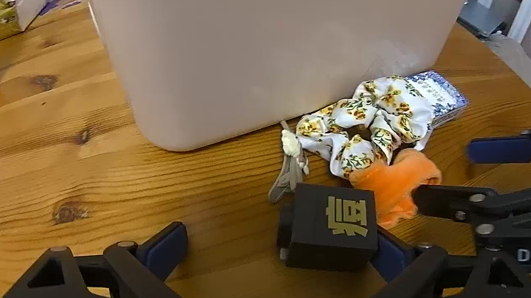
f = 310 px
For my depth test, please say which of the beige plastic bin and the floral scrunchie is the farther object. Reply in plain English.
The floral scrunchie is farther.
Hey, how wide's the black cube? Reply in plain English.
Close to 0.042 metres.
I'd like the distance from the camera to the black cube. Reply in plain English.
The depth is 0.127 metres.
